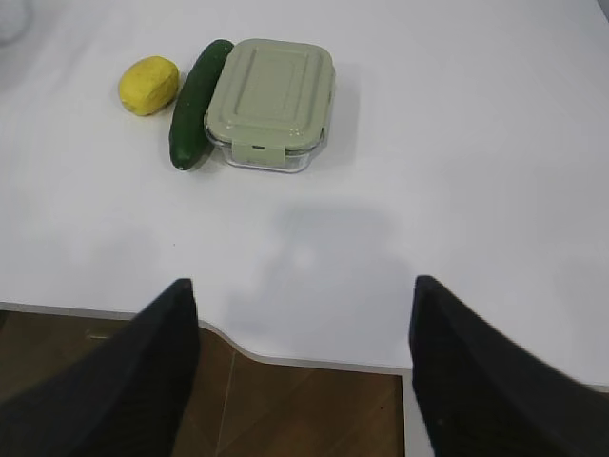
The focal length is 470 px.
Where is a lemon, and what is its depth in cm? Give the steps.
Location: (148, 85)
Endpoints: (123, 106), (175, 65)
Span in the image = sqrt((175 - 123)^2 + (106 - 65)^2) = 66 px
Real span ≈ 6.5 cm
Depth = focal length * real span / span in the image = 470 * 6.5 / 66 = 46.3 cm
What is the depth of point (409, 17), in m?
0.585
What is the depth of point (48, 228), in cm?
39.9
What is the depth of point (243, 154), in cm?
40.8
